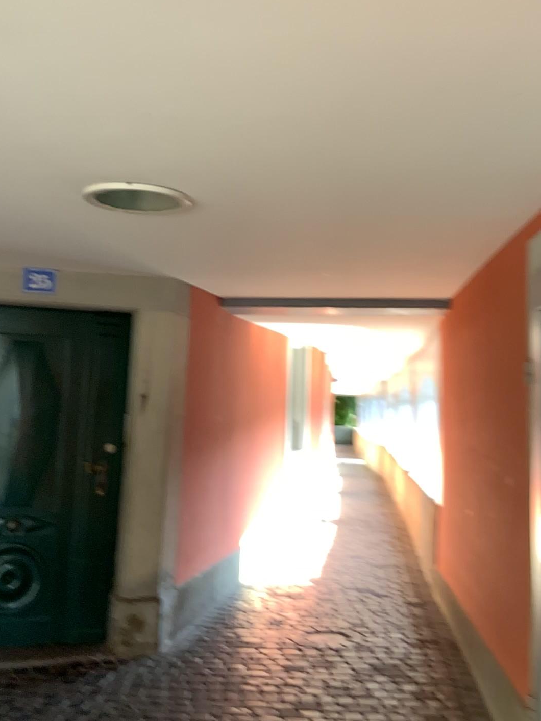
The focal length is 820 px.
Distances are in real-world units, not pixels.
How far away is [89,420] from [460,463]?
207 cm

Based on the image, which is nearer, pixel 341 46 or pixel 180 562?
pixel 341 46

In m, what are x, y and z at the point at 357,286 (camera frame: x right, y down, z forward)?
(0.50, -0.42, 4.68)

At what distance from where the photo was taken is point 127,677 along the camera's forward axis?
13.4 ft

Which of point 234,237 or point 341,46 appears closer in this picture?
point 341,46

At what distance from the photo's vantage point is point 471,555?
414 centimetres

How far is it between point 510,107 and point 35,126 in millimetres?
1244

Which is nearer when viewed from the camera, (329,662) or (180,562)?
(329,662)

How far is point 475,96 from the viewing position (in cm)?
189

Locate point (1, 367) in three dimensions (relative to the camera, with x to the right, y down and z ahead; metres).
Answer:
(-1.48, 0.04, 4.56)

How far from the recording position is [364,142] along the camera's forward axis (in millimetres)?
2243

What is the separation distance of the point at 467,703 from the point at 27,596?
234 centimetres

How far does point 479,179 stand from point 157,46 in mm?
1237

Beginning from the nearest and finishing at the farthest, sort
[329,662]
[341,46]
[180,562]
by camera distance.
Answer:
1. [341,46]
2. [329,662]
3. [180,562]

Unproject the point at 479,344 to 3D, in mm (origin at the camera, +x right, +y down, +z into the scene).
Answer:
(1022, -79, 3986)

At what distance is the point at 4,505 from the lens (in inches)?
179

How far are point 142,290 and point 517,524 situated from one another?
7.89 feet

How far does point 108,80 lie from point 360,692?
307 cm

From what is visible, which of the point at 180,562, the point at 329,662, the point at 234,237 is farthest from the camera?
the point at 180,562

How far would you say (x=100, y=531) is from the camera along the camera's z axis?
15.4 ft

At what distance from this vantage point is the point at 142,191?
2.83 m

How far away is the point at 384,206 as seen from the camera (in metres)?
2.94

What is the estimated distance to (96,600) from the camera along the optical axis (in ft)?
15.2
